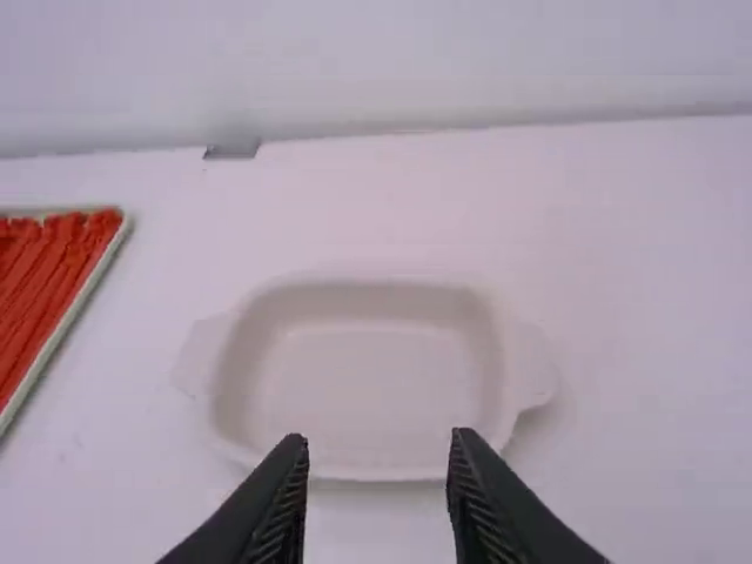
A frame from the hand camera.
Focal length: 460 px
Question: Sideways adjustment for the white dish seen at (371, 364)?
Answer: left: 0.6 centimetres

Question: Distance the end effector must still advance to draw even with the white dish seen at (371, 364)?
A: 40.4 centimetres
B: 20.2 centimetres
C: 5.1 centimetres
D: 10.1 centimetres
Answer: B

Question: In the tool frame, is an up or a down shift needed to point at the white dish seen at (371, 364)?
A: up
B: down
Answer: B

